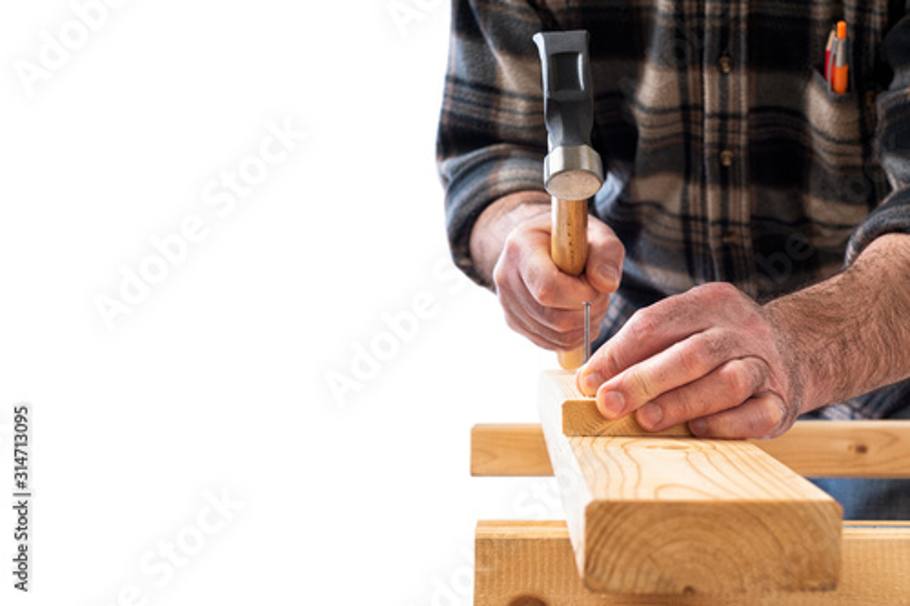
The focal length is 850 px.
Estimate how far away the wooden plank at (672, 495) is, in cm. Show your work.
Edge pixels: (562, 506), (840, 506)
Actual span across the view ~ 16.2 cm
Span in pixels = 840 - 562 = 278 px
Distance = focal length * actual span / span in pixels = 850 * 16.2 / 278 = 49.5 cm
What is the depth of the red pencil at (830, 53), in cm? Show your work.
Edge pixels: (833, 25), (825, 78)
Actual span across the view ~ 8.6 cm
Span in pixels = sqrt((833 - 825)**2 + (78 - 25)**2) = 54 px
Distance = focal length * actual span / span in pixels = 850 * 8.6 / 54 = 135.4 cm
